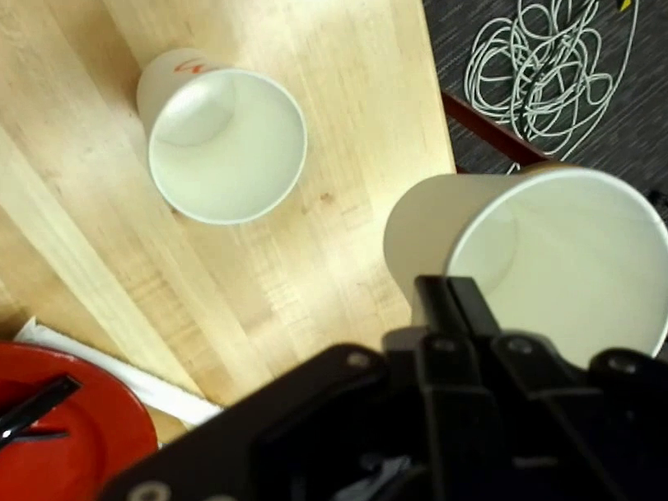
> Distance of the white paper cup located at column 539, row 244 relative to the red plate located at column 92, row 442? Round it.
36 centimeters
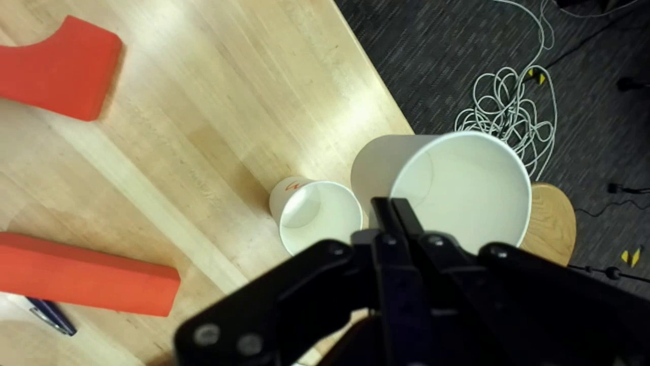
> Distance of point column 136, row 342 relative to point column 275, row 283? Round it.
36 centimeters
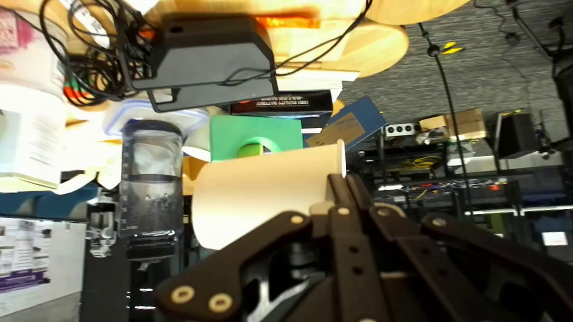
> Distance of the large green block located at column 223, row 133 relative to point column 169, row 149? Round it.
9 centimeters
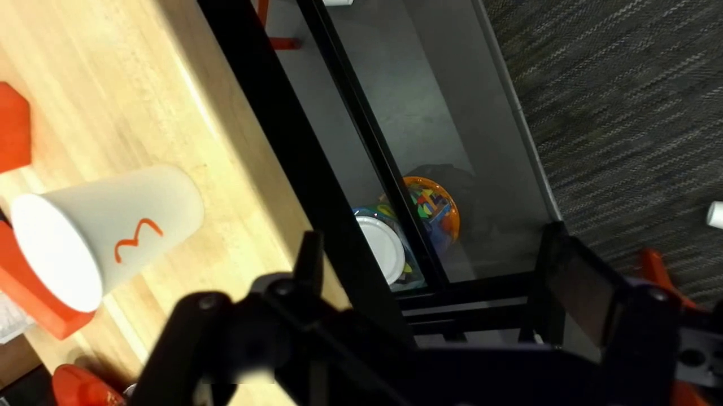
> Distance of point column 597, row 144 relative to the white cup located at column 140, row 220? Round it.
108 centimeters
